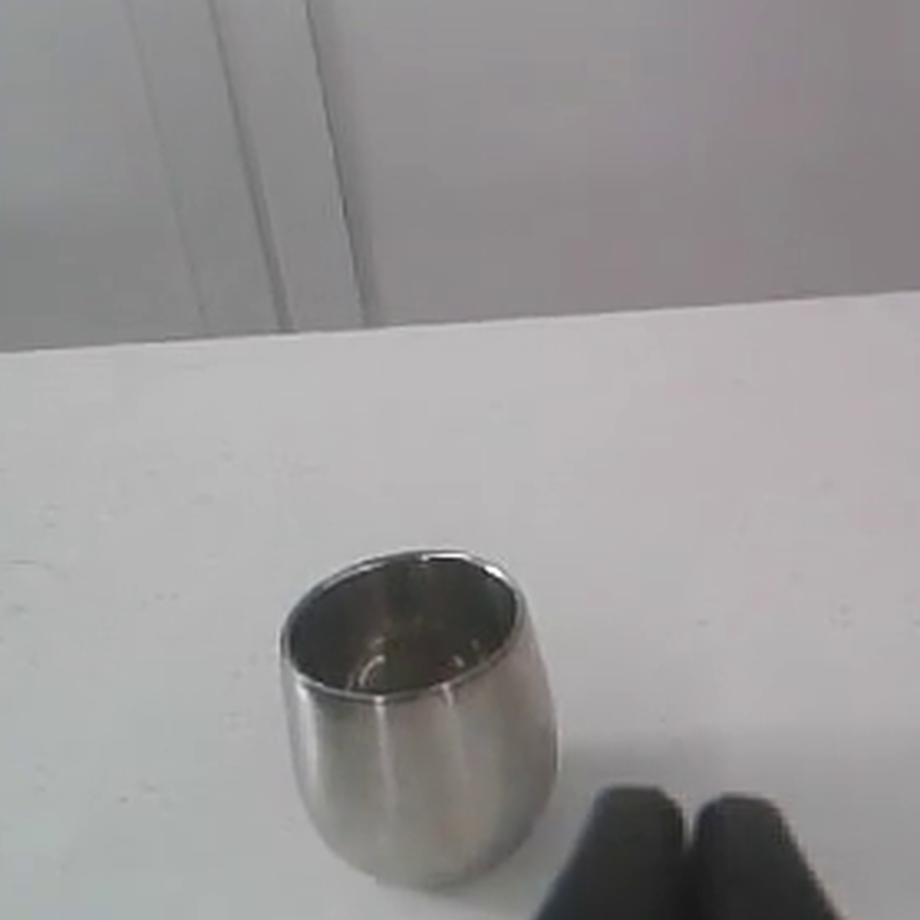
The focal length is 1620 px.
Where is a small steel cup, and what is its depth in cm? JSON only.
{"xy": [417, 700], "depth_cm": 42.1}
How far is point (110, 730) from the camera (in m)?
0.540
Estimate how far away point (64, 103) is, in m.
1.147
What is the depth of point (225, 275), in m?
1.221
